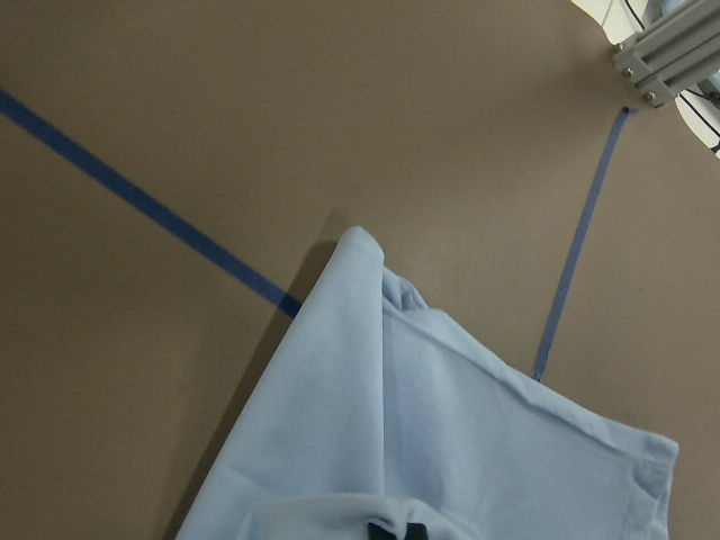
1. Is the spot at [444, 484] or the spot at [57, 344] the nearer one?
the spot at [57, 344]
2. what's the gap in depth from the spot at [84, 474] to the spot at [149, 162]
approx. 0.048 m
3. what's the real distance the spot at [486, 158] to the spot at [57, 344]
approx. 0.307 m
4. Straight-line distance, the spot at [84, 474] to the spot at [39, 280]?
approx. 0.092 m
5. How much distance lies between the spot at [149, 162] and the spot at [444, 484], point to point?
approx. 0.250 m
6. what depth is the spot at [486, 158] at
approx. 0.397 m
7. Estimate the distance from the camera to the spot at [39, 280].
approx. 0.247 m
